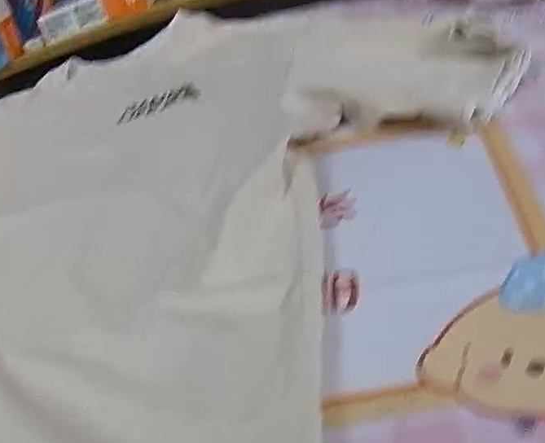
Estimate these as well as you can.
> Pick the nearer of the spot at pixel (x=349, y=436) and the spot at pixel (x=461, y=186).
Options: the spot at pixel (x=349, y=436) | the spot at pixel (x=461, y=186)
the spot at pixel (x=349, y=436)
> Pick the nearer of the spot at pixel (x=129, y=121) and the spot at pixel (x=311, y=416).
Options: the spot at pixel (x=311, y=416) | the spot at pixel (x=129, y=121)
the spot at pixel (x=311, y=416)
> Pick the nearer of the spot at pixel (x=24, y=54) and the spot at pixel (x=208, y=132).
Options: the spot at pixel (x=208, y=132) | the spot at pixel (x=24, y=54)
the spot at pixel (x=208, y=132)
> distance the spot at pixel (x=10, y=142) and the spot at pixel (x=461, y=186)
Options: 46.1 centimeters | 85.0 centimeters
46.1 centimeters
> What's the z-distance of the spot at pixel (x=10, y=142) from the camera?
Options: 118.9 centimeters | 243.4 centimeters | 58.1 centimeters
58.1 centimeters
